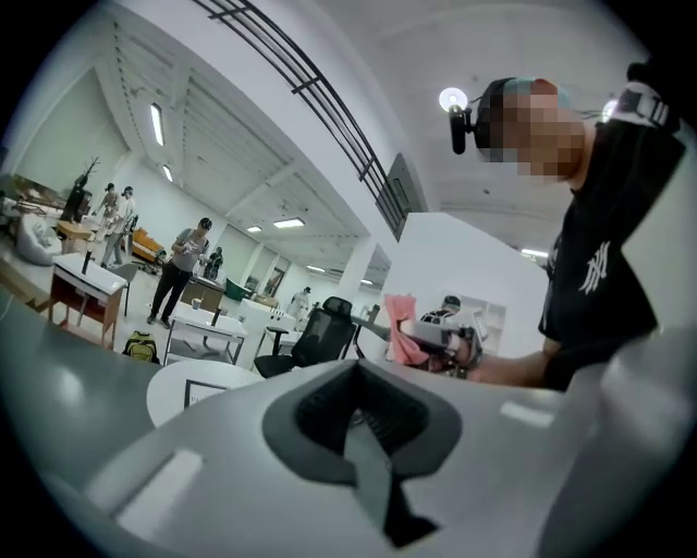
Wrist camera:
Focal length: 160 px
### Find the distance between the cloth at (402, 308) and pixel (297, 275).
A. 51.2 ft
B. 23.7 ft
B

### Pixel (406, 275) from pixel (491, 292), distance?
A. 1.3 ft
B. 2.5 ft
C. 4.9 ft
C

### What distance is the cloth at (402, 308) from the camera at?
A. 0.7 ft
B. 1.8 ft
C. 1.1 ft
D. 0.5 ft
A

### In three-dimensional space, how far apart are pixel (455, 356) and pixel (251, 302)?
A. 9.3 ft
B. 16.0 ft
B

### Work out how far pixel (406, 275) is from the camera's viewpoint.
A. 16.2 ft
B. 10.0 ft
B

